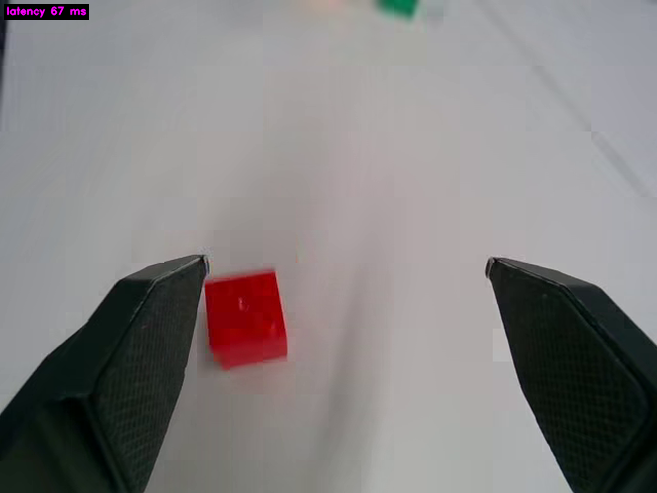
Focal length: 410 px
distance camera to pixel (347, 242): 0.208 m
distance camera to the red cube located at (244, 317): 0.156 m
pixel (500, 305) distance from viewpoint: 0.095 m
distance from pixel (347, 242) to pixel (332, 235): 0.009 m
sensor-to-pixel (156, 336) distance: 0.071 m
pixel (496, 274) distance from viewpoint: 0.097 m
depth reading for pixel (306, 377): 0.173 m
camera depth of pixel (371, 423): 0.164 m
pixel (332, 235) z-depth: 0.210 m
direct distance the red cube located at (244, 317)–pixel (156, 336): 0.085 m
